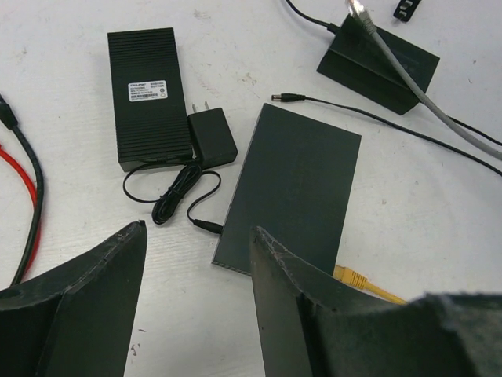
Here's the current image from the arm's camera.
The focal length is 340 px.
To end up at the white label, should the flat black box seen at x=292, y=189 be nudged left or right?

Left

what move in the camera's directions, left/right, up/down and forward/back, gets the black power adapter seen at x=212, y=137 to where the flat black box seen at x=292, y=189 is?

Right 71 mm / down 48 mm / back 10 mm

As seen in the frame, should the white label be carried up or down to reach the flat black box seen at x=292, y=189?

Down

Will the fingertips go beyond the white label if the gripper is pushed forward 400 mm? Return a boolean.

True

